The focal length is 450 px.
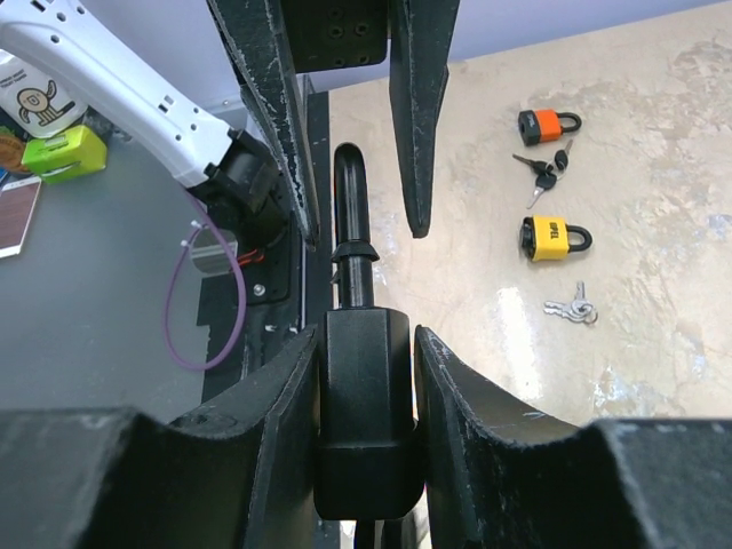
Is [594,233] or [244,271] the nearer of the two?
[594,233]

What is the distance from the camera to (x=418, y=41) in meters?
0.130

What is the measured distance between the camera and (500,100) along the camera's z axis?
2.000 feet

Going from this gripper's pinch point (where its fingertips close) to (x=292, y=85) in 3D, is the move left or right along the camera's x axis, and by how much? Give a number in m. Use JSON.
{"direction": "left", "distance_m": 0.023}

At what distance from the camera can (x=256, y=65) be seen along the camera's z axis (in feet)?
0.422

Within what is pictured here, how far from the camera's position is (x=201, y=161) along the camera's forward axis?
1.395 feet

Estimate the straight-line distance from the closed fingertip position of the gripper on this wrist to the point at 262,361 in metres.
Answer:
0.376

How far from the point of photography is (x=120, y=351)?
0.541m

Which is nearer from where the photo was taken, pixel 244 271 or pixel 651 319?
pixel 651 319

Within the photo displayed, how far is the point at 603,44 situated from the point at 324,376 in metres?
0.702

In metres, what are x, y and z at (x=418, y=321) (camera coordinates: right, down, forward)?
(0.046, 0.043, 0.485)

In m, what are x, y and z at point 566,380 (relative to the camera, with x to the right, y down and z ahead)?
(0.182, 0.094, 0.425)

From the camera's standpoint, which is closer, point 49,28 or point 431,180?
point 431,180

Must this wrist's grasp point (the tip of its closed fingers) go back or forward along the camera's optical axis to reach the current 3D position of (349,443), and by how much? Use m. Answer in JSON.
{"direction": "back", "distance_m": 0.045}

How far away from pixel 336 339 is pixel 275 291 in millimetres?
427

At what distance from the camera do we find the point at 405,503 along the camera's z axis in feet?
0.337

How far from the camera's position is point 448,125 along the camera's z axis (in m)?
0.608

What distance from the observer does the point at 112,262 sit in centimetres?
61.4

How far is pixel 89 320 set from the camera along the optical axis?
57.3 cm

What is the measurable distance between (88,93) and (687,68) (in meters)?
0.682

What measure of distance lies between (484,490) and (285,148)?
111 mm

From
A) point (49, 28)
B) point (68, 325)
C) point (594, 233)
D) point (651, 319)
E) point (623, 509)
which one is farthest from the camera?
point (68, 325)

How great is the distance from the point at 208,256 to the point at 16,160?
41.4 cm

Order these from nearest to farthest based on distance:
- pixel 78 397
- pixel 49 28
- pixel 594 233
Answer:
pixel 49 28 → pixel 594 233 → pixel 78 397

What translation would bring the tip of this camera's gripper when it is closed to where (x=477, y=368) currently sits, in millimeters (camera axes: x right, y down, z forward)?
(103, 69, 299)

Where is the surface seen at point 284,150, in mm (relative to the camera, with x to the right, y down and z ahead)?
(-28, -40, 137)
